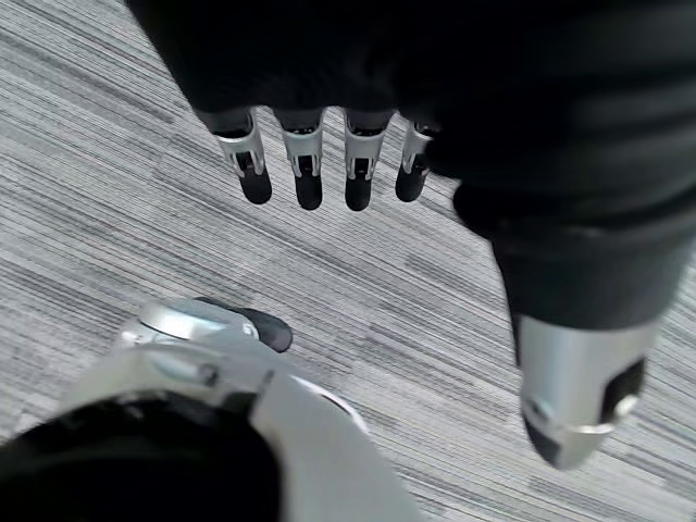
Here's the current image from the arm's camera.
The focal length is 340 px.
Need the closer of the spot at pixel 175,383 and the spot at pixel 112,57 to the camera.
the spot at pixel 175,383
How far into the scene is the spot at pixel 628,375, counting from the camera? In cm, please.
6.6 cm
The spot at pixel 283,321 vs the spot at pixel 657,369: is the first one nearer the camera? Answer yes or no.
yes
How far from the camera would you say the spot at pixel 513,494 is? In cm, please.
70.4 cm
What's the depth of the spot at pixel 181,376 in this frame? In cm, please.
15.5 cm
